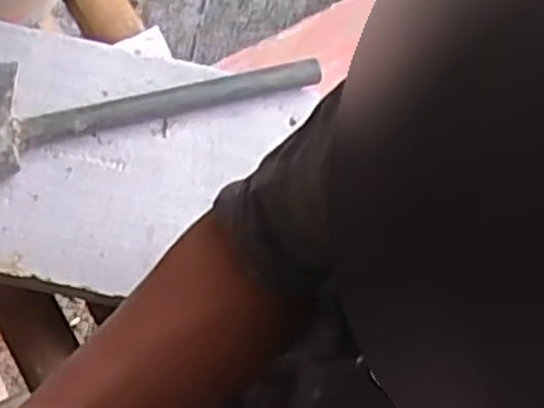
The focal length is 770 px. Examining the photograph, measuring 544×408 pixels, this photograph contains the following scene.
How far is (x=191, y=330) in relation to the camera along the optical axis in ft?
1.299

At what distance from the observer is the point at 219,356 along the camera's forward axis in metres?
0.396

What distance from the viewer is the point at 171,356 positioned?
0.390 meters

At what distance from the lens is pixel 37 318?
0.621m

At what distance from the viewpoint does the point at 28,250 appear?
0.548 metres

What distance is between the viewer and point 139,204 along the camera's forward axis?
58.1cm

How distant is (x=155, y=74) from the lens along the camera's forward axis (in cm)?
60.6

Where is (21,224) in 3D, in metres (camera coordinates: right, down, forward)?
(-0.185, 0.016, 0.550)

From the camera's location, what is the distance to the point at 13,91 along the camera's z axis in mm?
561

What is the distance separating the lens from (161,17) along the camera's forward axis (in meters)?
1.503

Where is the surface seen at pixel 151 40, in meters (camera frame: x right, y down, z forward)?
(-0.109, -0.147, 0.689)

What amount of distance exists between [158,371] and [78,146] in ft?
0.799

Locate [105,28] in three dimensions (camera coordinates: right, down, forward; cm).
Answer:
(-15.2, -16.1, 68.9)

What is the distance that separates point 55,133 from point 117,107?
0.169 feet
